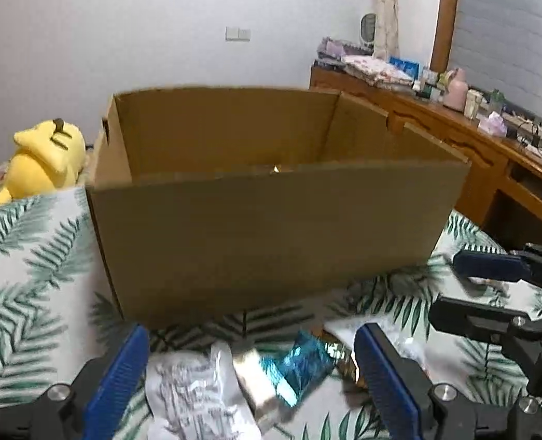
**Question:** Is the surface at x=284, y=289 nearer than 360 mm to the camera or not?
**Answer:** yes

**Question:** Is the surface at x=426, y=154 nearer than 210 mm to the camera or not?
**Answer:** no

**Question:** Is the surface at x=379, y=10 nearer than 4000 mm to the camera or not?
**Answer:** yes

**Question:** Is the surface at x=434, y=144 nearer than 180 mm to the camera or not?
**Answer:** no

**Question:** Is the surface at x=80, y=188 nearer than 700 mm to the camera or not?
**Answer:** yes

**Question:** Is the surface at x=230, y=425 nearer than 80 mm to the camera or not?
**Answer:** no

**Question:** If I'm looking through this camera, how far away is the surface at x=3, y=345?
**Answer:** Roughly 167 mm.

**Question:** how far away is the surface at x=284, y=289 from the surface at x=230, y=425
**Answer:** roughly 114 mm

